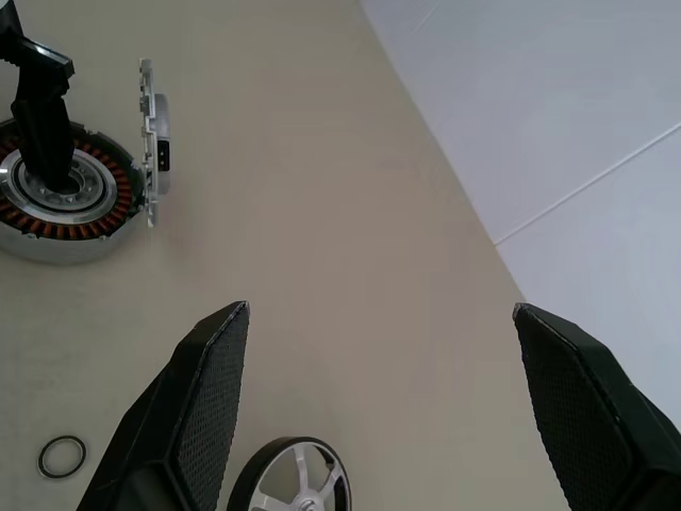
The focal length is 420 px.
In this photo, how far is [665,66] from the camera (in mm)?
472

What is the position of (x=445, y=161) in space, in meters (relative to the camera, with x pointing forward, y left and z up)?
(0.695, -0.184, 0.153)

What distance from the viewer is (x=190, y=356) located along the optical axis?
7.6cm

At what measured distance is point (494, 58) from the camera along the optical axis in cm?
60.7

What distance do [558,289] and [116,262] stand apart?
1.745ft

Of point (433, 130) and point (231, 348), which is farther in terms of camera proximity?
point (433, 130)

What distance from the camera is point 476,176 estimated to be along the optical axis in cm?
63.3

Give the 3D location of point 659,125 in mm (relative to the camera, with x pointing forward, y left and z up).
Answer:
(478, -375, 148)

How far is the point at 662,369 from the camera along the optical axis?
18.83 inches

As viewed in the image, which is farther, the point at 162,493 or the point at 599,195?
the point at 599,195

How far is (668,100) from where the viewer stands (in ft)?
1.55

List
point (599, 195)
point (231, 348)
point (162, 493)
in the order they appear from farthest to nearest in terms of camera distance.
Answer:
point (599, 195)
point (231, 348)
point (162, 493)

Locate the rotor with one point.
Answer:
(309, 504)

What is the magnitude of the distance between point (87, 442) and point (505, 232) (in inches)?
22.04

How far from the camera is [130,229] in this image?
0.851ft

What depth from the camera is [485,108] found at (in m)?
0.62

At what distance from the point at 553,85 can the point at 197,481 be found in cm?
63.6

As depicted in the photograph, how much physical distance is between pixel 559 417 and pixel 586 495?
14 millimetres
